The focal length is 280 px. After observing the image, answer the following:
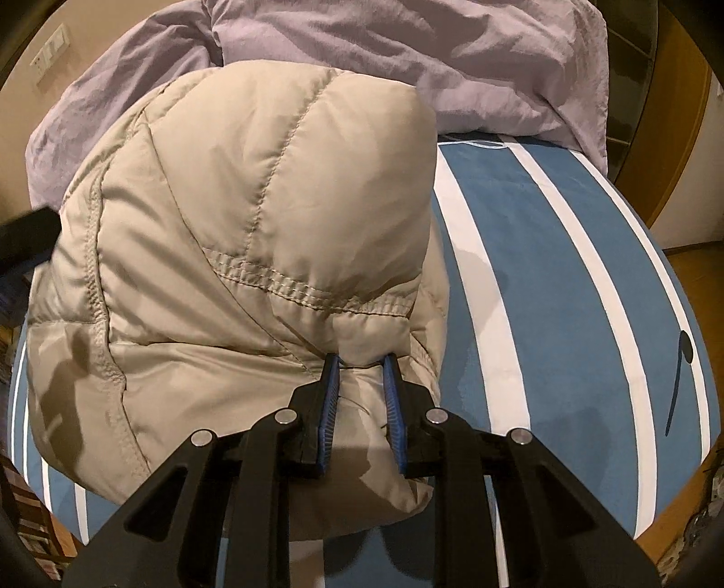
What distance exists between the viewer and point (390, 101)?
0.087 m

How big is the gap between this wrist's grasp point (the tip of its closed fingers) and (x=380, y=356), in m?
0.018

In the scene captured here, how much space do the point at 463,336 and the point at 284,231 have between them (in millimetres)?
142

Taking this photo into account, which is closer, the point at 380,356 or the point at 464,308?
the point at 380,356

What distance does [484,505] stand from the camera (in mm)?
42

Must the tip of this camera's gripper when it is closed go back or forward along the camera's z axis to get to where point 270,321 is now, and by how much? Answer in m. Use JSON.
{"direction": "back", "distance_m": 0.025}

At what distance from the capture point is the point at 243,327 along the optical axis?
0.105 m

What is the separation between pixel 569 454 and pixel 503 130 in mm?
389

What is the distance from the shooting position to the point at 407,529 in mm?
118

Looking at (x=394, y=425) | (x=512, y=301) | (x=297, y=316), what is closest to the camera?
(x=394, y=425)

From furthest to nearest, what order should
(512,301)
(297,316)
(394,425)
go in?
(512,301)
(297,316)
(394,425)

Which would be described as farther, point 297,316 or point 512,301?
point 512,301

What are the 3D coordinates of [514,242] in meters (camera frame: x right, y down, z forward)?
(0.142, -0.048, 0.221)

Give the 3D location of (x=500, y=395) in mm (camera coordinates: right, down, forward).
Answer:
(93, 66, 157)

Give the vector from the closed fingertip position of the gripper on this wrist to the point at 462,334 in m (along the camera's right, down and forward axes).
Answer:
(0.071, -0.008, 0.054)

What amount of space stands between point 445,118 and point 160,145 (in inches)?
12.83

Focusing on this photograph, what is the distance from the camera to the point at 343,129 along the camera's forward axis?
88mm

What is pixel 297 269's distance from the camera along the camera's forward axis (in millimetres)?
98

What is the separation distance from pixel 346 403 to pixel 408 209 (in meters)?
0.080

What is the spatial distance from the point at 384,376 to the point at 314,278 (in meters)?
0.049

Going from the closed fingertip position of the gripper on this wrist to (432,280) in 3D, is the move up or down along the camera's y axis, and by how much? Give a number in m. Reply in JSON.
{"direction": "up", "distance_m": 0.044}

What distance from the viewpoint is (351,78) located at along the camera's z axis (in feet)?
0.295

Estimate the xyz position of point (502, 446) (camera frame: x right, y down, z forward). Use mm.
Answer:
(40, 43, 62)

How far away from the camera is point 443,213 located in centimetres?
24.7

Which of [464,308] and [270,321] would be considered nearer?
[270,321]

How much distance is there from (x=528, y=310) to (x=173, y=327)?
0.230 meters

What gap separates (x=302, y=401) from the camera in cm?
8.3
